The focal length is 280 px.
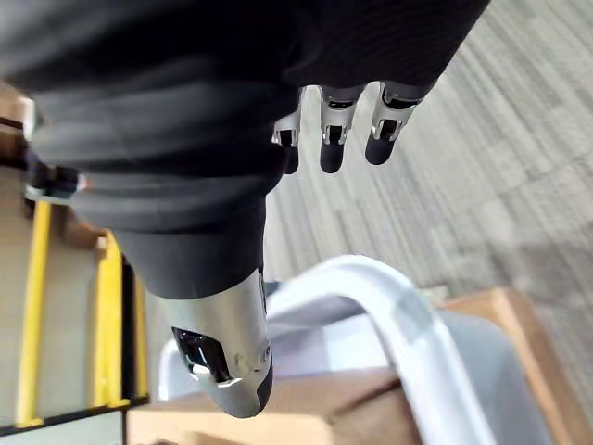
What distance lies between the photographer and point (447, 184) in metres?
0.606

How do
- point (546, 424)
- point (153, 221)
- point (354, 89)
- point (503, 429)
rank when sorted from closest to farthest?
point (153, 221) < point (354, 89) < point (503, 429) < point (546, 424)

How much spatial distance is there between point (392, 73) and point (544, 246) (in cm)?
57.5

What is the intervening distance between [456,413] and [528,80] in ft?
2.154

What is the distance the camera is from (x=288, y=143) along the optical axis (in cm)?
15.0

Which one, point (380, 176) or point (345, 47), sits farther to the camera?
point (380, 176)

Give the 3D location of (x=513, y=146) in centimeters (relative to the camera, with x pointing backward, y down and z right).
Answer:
(-52.8, -16.3, 42.0)

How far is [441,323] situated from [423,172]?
58.0 cm

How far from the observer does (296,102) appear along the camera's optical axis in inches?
2.66

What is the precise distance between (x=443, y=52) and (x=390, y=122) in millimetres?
71

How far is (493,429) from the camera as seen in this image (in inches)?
5.14

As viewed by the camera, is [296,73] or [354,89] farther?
[354,89]

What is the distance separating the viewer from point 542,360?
36.9 centimetres

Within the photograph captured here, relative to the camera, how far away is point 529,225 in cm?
49.9

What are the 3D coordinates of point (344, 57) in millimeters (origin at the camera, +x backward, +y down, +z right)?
(-66, -41, 13)

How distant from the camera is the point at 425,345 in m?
0.137

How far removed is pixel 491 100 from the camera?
56.3 centimetres

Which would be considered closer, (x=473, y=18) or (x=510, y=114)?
(x=473, y=18)

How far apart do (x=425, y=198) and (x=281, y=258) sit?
0.505 m

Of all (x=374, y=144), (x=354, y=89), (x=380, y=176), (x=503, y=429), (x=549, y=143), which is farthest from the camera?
(x=380, y=176)

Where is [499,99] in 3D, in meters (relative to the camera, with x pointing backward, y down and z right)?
(-0.553, -0.262, 0.414)

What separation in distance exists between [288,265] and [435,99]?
0.612 meters

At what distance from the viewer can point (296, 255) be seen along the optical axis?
92.6 cm
